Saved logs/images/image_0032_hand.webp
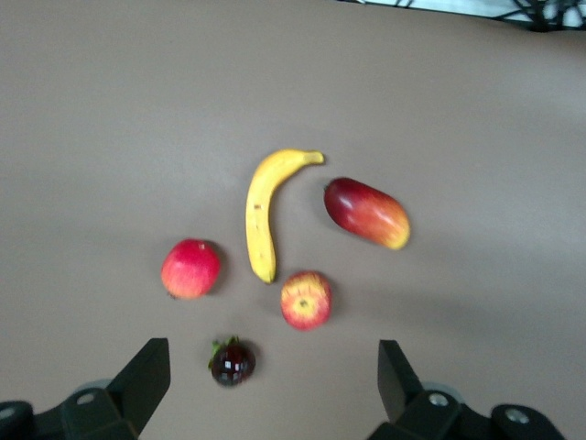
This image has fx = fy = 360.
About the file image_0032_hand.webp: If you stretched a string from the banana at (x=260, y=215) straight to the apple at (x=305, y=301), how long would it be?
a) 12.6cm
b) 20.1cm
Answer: a
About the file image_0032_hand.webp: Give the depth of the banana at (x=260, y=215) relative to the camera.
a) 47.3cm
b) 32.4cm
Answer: a
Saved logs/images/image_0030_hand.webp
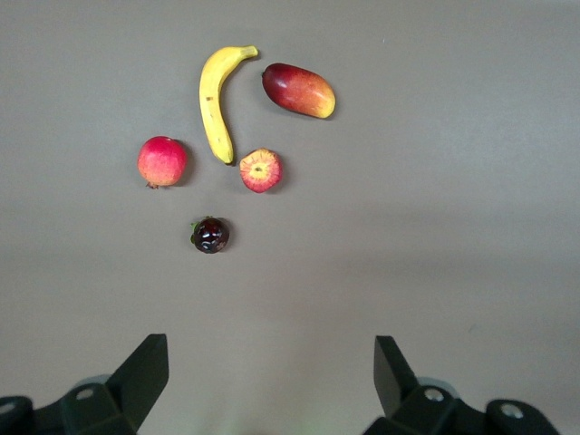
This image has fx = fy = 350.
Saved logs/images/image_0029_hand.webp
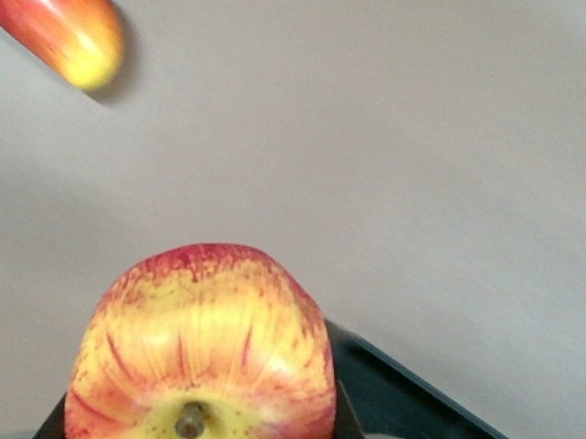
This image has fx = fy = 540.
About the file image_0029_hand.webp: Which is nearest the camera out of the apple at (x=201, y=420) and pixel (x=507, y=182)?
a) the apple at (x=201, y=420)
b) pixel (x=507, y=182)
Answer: a
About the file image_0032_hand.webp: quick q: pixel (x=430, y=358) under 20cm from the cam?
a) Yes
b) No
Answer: b
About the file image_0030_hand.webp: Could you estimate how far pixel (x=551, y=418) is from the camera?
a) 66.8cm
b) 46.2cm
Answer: a
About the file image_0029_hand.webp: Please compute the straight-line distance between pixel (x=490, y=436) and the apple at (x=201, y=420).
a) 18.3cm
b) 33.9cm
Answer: b
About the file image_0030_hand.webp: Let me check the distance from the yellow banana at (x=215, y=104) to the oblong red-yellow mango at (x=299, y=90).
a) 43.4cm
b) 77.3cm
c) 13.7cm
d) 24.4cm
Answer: c
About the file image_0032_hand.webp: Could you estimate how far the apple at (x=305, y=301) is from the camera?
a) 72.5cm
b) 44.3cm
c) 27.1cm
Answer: b
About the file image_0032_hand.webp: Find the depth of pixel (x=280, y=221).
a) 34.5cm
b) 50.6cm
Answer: b
